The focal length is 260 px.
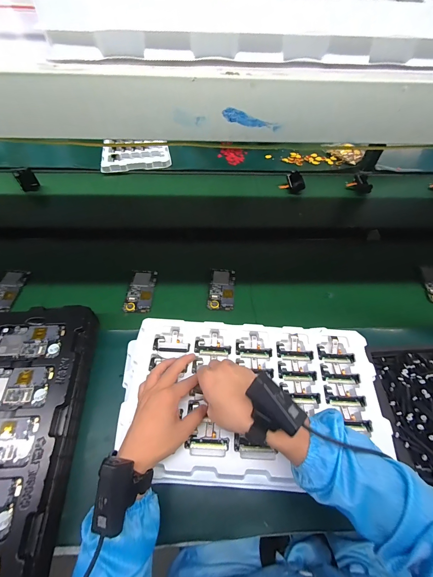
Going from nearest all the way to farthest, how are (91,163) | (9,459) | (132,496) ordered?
(132,496), (9,459), (91,163)

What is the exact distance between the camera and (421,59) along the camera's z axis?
0.766ft

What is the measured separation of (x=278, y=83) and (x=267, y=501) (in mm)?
554

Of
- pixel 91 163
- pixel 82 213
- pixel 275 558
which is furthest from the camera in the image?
pixel 91 163

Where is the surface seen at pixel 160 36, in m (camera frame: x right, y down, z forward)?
(-0.046, -0.206, 0.211)

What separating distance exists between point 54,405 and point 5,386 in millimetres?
101

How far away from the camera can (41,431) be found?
16.43 inches

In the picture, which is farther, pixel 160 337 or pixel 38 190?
pixel 38 190

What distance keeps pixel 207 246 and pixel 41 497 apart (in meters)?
0.587

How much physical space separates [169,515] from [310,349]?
356 millimetres

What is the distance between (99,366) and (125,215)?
1.543ft

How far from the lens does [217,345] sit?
19.49 inches

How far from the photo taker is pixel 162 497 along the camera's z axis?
16.34 inches

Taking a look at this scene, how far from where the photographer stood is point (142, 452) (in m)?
0.337

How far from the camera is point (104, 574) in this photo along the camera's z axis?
0.287 m

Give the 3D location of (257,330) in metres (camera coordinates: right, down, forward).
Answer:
(0.080, 0.083, 0.507)

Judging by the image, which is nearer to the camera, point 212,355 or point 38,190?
point 212,355

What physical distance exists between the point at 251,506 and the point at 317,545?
187 millimetres

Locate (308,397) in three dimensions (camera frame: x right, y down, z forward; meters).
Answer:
(0.159, 0.189, 0.448)

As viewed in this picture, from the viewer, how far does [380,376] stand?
0.515 m

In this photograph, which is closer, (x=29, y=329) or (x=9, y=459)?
(x=9, y=459)

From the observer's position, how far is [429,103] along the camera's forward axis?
229mm

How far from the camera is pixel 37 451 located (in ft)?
1.320
